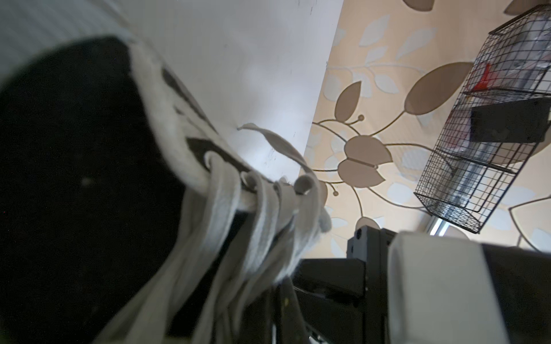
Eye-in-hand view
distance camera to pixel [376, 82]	20.2 inches
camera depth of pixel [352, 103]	21.5 inches
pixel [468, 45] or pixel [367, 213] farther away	pixel [367, 213]
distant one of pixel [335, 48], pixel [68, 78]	pixel [335, 48]
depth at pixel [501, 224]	19.2 inches
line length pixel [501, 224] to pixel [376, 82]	18.2 inches
